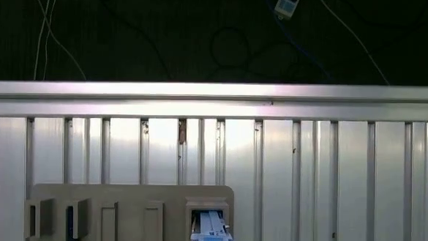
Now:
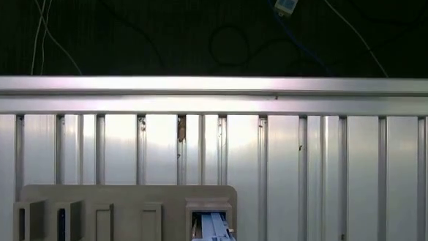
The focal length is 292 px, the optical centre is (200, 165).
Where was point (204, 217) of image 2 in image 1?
[203, 215]
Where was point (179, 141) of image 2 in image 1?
[180, 143]
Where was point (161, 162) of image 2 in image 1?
[163, 163]
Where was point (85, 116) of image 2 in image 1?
[91, 120]
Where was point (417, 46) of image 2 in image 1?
[414, 49]
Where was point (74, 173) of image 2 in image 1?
[81, 173]
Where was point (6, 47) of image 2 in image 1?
[10, 48]
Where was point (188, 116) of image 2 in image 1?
[188, 120]
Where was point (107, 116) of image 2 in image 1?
[112, 119]
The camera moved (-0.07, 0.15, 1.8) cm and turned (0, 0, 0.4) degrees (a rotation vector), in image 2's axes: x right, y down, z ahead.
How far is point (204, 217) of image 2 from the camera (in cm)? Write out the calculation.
Match in image 1: (203, 215)
Lens distortion: small
Corrected for the turn = (203, 215) rotated by (0, 0, -0.4) degrees = (203, 215)
Shift in y = 215 − 217 = -2 px, too small to triangulate
Depth by eye ≈ 22.7 cm
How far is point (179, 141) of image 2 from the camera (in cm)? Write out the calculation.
Match in image 1: (180, 143)
Lens distortion: small
Corrected for the turn = (180, 143) rotated by (0, 0, -0.4) degrees = (180, 143)
Shift in y = 143 − 141 = 2 px, too small to triangulate
Depth by eye ≈ 28.9 cm
